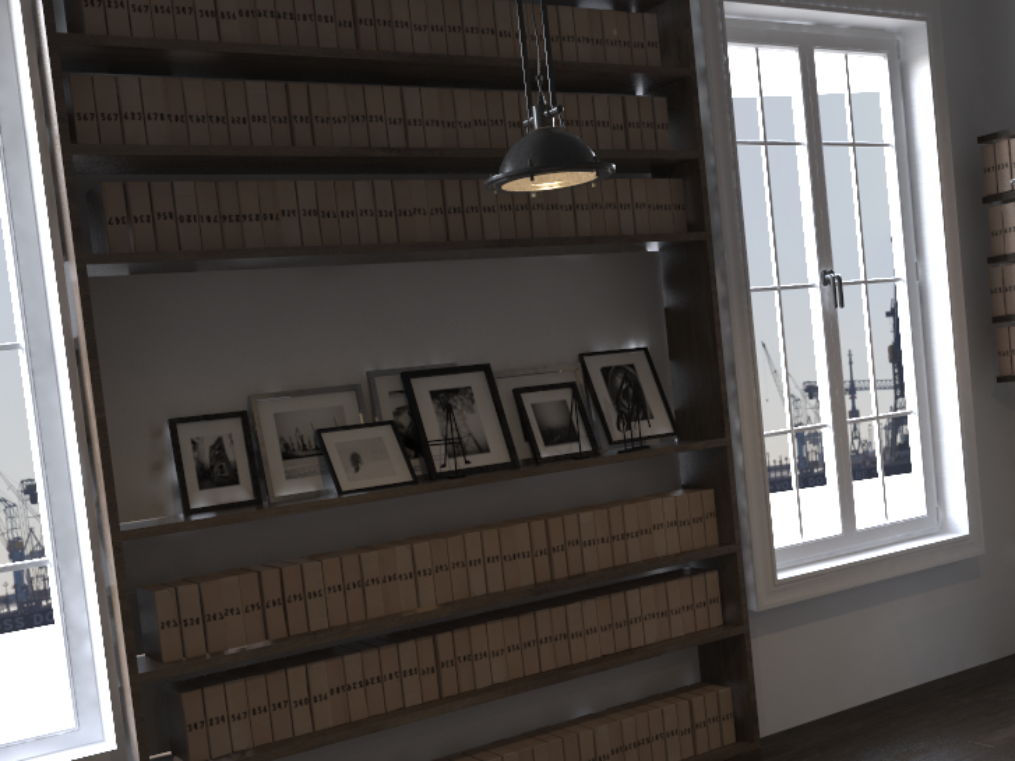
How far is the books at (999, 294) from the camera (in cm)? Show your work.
Edges: (997, 266), (997, 317)
True span ≈ 23.5 cm
Apparent span = 317 - 266 = 51 px
Focal length ≈ 1240 px
Distance = focal length × true span / apparent span = 1240 × 23.5 / 51 = 571.4 cm
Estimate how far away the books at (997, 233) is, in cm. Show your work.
Edges: (995, 205), (996, 255)
True span ≈ 23.1 cm
Apparent span = √((996 - 995)² + (255 - 205)²) = 50 px
Distance = focal length × true span / apparent span = 1240 × 23.1 / 50 = 572.9 cm
